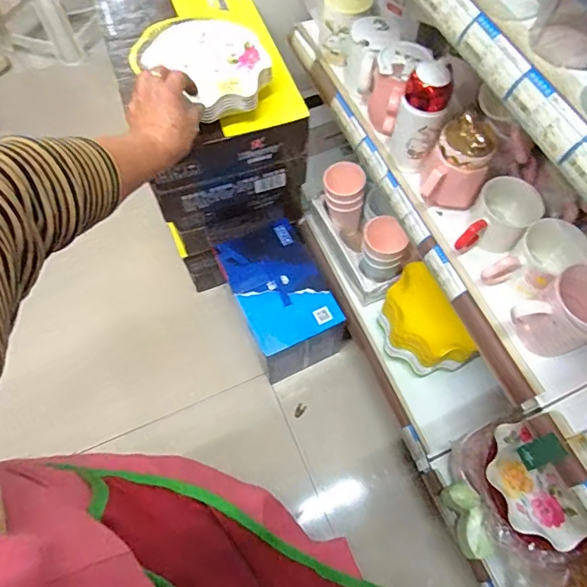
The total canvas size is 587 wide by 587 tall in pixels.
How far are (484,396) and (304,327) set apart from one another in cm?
36.5

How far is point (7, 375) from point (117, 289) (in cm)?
29.2

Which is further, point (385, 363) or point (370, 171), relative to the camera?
point (385, 363)

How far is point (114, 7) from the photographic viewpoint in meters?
0.825

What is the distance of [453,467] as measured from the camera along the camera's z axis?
0.762 metres

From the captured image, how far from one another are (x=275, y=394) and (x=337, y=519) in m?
0.286

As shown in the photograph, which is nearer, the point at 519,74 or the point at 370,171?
the point at 519,74

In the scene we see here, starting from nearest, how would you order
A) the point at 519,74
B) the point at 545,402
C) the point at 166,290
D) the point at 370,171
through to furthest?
the point at 519,74 < the point at 545,402 < the point at 370,171 < the point at 166,290

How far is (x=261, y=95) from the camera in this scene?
2.385 ft

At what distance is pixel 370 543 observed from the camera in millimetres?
956

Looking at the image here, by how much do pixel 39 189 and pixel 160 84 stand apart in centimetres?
25.7

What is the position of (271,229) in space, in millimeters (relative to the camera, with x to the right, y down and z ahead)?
(-48, -140, 1000)

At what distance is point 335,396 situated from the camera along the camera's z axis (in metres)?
1.028

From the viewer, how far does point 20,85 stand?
58.07 inches

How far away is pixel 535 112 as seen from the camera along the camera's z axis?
385mm

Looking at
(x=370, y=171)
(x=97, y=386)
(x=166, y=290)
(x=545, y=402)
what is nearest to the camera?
(x=545, y=402)

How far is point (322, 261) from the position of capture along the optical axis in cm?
99.5

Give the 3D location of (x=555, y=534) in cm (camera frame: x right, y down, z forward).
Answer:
(37.3, 34.2, 64.1)

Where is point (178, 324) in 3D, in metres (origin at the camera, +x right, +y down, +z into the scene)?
(-0.279, 0.074, 1.149)

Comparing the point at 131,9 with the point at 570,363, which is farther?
the point at 131,9

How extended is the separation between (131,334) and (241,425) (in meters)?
0.360

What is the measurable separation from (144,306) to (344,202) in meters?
0.574

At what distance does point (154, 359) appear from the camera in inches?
43.68
